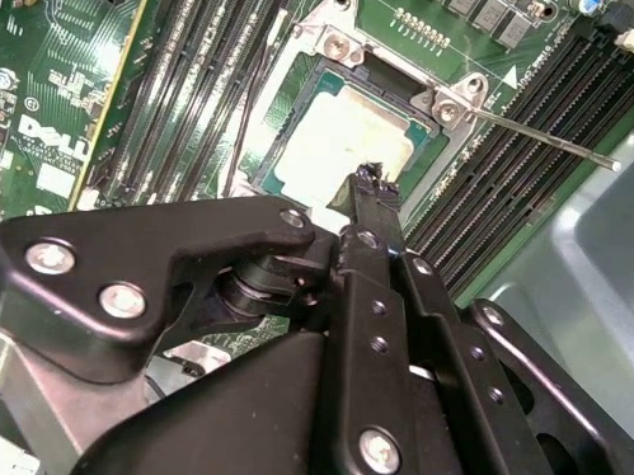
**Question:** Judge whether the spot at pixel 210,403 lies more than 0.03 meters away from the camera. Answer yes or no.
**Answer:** Yes

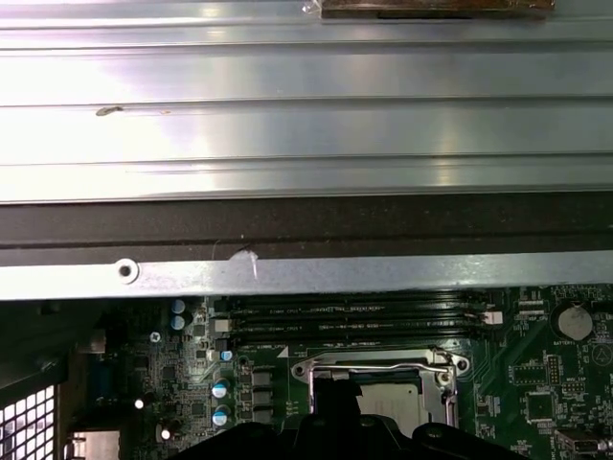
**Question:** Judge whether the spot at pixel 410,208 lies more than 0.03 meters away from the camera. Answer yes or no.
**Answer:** Yes

